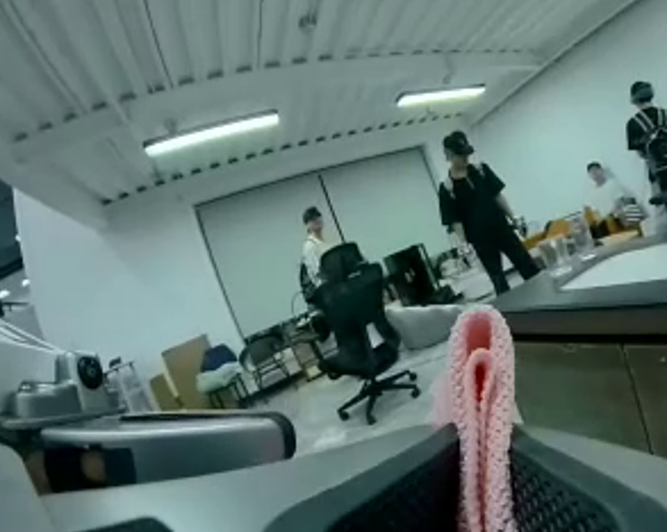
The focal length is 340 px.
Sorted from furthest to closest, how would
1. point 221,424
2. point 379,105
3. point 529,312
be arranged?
1. point 379,105
2. point 529,312
3. point 221,424

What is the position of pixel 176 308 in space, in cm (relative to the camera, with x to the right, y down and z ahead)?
(-201.5, 52.3, 461.8)

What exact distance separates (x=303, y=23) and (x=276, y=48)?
1.134 ft

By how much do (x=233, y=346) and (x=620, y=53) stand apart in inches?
234.85

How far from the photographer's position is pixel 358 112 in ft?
14.178

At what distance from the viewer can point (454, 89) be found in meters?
3.473

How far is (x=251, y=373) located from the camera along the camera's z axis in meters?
4.327

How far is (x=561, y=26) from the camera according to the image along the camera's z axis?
284.4 cm

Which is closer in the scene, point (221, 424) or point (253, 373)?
point (221, 424)

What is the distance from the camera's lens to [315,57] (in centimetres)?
291.8

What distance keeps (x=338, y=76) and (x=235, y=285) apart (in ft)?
9.612

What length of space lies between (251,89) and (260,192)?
2097 mm

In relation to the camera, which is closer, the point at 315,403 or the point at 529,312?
the point at 529,312

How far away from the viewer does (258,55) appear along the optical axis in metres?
2.684

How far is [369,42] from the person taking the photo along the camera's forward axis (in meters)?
2.840

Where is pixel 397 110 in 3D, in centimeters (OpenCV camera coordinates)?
(76.6, -216.3, 452.7)

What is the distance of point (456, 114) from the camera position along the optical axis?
5094 millimetres

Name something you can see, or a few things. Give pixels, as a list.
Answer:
- cloth (481, 439)
